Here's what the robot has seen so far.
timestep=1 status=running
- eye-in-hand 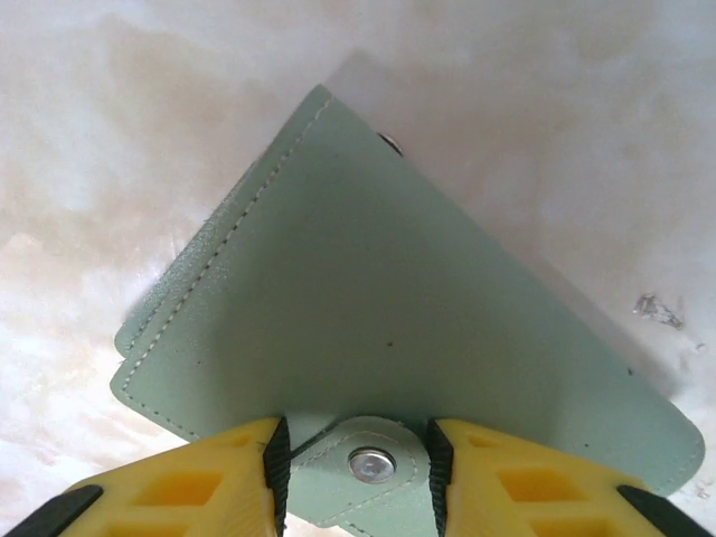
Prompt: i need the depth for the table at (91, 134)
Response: about 8.6 cm

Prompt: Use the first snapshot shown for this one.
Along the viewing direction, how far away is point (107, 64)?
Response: about 8.0 cm

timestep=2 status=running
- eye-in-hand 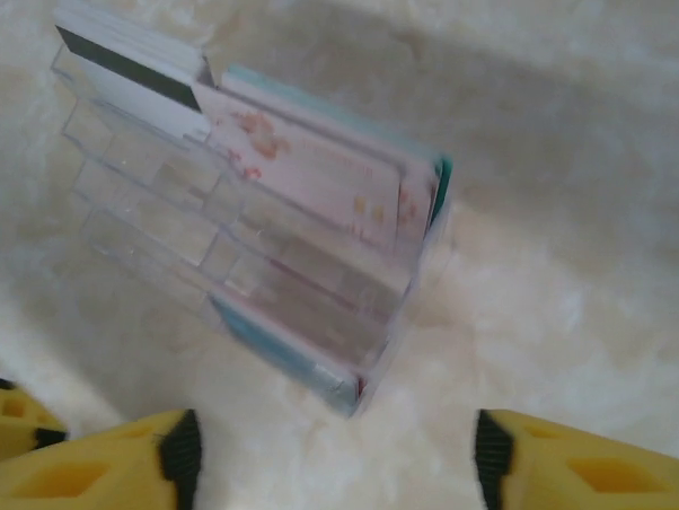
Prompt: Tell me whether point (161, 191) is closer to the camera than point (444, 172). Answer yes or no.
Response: no

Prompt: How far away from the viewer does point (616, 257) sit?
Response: about 22.5 cm

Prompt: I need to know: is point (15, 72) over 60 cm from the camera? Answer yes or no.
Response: no

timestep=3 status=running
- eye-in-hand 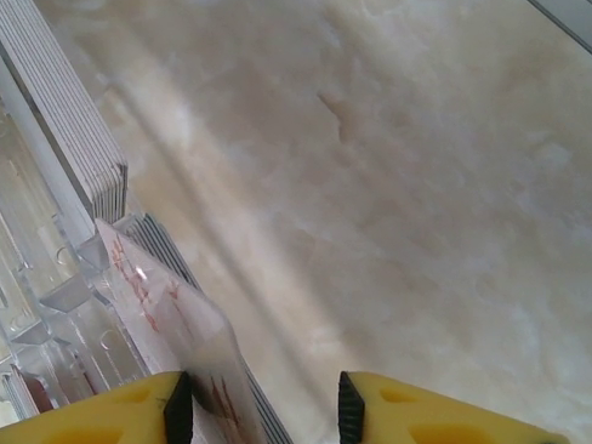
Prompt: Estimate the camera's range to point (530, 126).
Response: about 23.5 cm

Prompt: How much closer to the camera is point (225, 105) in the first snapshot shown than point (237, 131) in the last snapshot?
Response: 15.3 cm

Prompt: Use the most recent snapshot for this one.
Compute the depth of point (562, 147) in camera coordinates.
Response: about 23.3 cm

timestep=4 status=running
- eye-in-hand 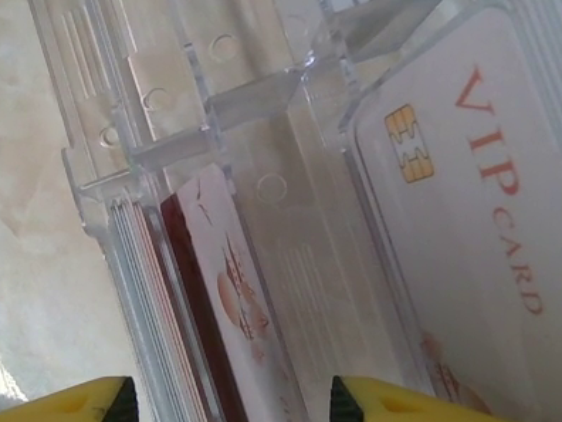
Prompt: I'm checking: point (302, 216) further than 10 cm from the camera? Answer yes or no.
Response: yes

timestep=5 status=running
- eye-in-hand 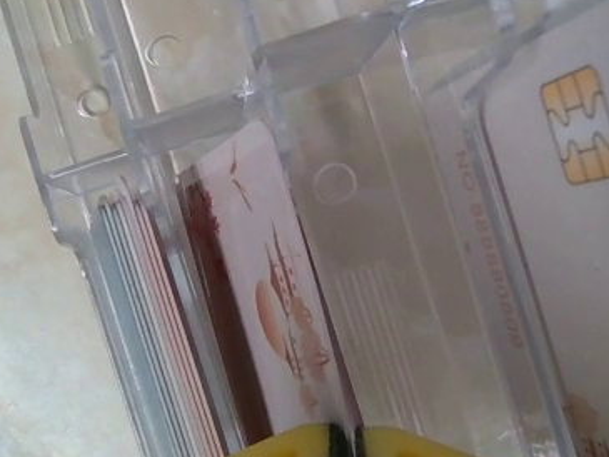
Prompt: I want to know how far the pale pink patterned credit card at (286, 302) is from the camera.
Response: about 11.1 cm

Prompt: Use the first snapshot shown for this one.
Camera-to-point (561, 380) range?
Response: about 9.0 cm

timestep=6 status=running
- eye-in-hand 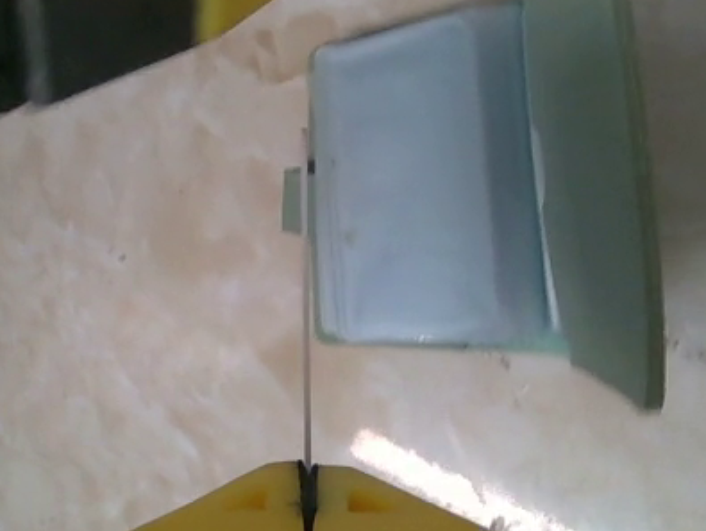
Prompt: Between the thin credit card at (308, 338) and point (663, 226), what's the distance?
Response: about 12.4 cm

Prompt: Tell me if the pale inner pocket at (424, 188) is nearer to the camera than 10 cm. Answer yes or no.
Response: no

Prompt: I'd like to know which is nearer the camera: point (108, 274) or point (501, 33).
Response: point (501, 33)

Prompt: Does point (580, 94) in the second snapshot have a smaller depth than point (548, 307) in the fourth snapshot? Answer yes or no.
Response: no

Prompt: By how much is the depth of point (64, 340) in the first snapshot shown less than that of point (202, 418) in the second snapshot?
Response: 15.0 cm

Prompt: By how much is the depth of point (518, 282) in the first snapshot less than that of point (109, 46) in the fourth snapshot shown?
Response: 10.1 cm

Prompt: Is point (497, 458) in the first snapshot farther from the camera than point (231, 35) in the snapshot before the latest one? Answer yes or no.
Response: no

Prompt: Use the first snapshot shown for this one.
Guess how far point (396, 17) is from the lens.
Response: about 7.3 cm

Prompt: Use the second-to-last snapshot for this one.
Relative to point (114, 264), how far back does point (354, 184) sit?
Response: about 4.4 cm

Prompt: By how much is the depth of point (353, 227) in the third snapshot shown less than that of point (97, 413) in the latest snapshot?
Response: 10.4 cm

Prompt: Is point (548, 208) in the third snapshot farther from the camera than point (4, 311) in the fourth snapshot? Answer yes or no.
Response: yes

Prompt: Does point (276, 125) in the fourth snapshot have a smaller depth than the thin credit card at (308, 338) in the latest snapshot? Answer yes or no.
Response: yes

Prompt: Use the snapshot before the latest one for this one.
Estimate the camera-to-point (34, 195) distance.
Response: about 16.2 cm

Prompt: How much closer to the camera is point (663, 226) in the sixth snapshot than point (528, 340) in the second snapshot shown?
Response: 3.8 cm

